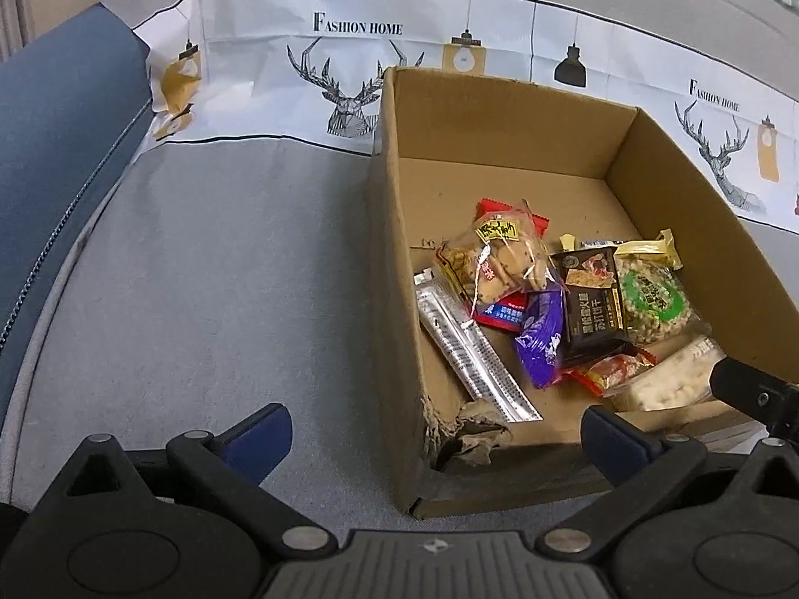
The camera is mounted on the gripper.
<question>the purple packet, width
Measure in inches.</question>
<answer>1.1</answer>
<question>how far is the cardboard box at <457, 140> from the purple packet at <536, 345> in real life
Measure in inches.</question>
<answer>9.8</answer>
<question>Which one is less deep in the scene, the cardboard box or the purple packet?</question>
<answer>purple packet</answer>
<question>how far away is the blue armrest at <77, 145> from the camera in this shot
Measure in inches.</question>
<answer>12.0</answer>
